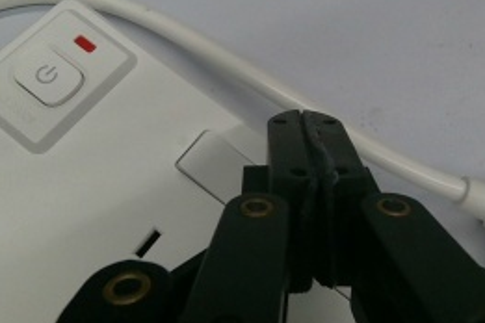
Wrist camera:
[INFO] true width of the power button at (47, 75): 0.5 in
